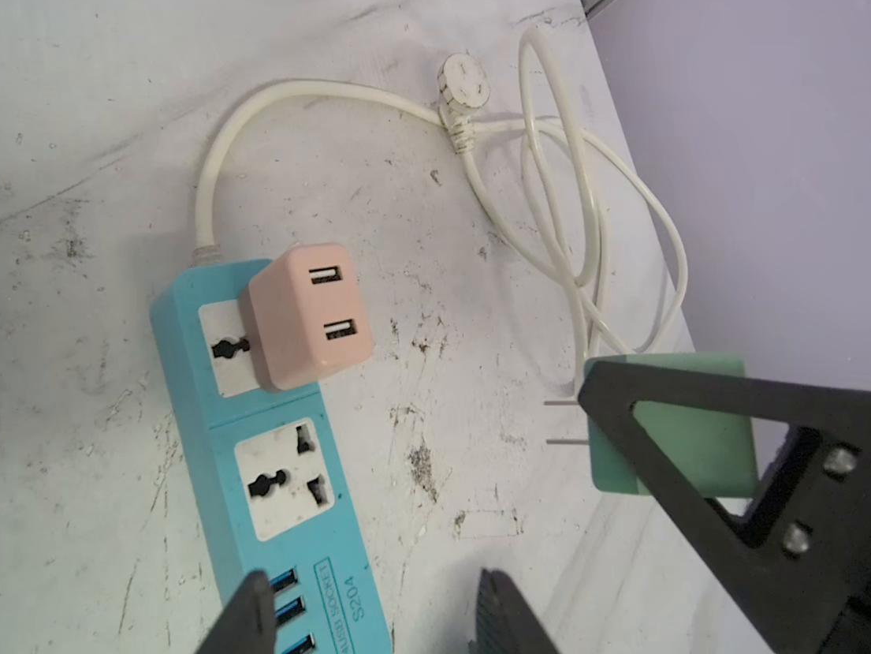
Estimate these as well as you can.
From the camera's spot, on which side of the blue socket strip should I tell someone to look for the green plug, left or right?
Answer:
Right.
If a vertical line through the gripper splits the frame and I delete the piece lacking the green plug, is it the right or left piece that gets deleted?
Answer:
Left.
Which is nearer to bumping into the top border of the picture: the pink adapter or the green plug?
Answer:
The pink adapter.
